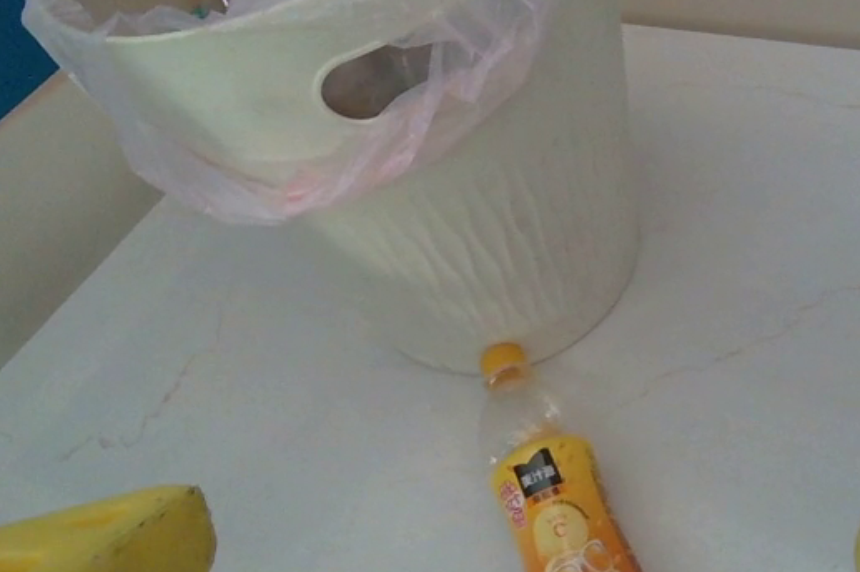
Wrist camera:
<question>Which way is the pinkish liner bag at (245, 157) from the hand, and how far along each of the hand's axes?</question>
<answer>The fingertips will meet the pinkish liner bag at (245, 157) after a gripper-frame move of 11.5 cm to the left, 0.1 cm up and 18.8 cm forward.</answer>
